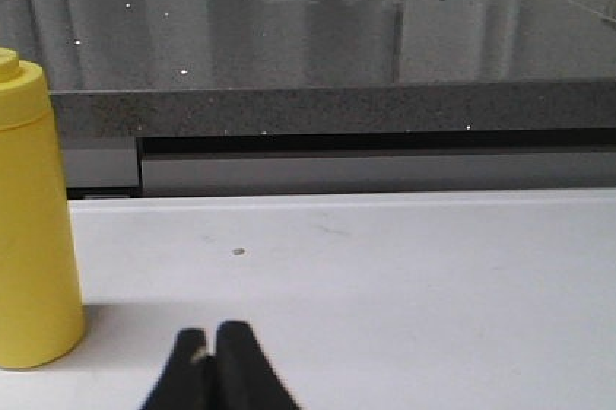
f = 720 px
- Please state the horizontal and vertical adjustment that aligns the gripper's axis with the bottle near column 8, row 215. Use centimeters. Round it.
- Move the gripper 11 centimeters left and 7 centimeters down.
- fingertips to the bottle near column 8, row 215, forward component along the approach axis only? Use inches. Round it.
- Close to 9 inches.
